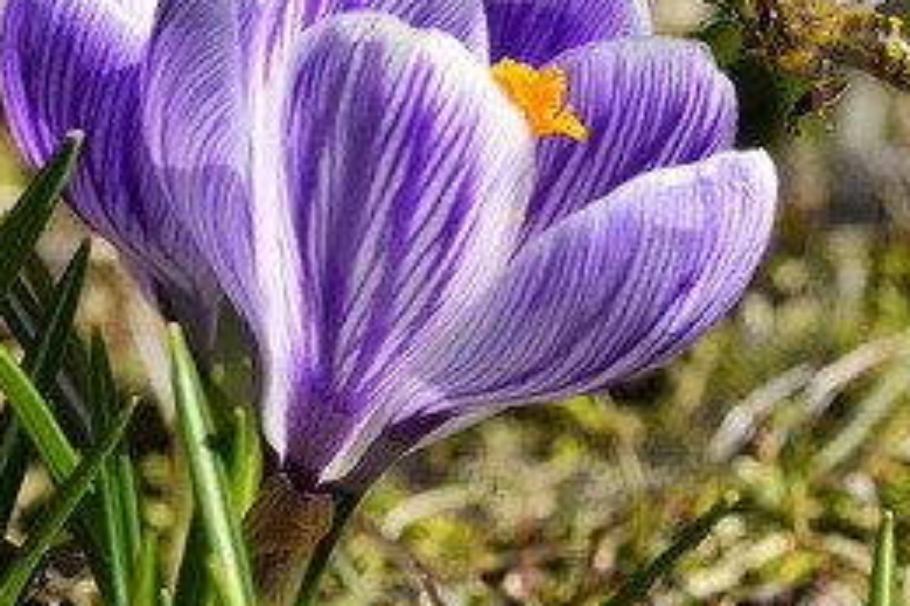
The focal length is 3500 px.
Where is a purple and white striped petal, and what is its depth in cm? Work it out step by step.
Position in the image: (376, 222)
Edge pixels: (306, 478), (428, 33)
Size in the image = √((428 − 306)² + (478 − 33)²) = 461 px
Actual size ≈ 2.9 cm
Distance = focal length × actual size / size in the image = 3500 × 2.9 / 461 = 22.0 cm
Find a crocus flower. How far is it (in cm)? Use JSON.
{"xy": [372, 131], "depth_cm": 21.5}
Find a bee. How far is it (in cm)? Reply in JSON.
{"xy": [838, 36], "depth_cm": 25.2}
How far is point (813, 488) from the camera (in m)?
0.32
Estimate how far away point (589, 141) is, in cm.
22.6
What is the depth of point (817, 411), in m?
0.33
